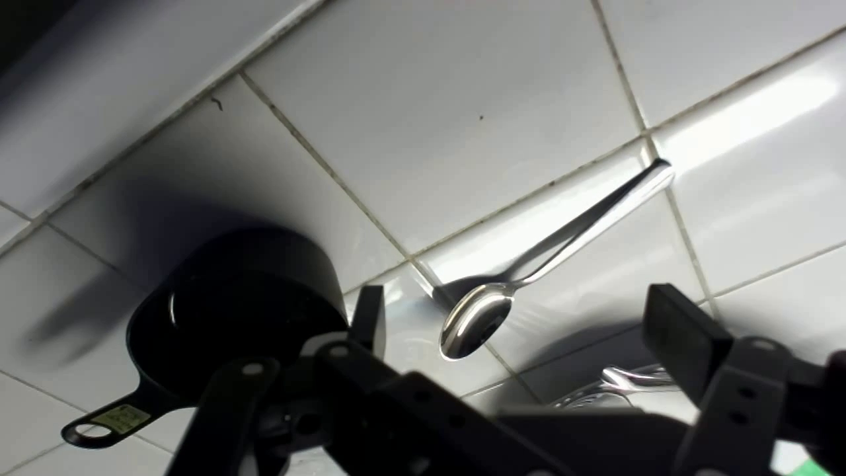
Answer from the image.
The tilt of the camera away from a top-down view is 40°.
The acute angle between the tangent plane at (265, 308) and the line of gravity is 88°.
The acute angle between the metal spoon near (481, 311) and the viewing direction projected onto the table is 48°.
